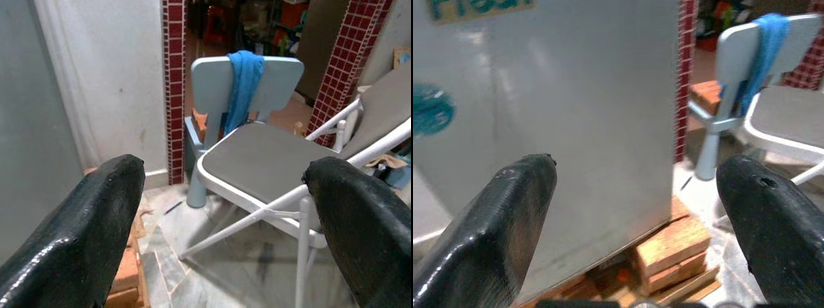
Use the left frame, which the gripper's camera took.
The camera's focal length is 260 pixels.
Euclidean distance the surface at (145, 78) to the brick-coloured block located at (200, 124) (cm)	26.2
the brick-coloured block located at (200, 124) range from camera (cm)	101.0
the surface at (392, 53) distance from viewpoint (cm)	129.3
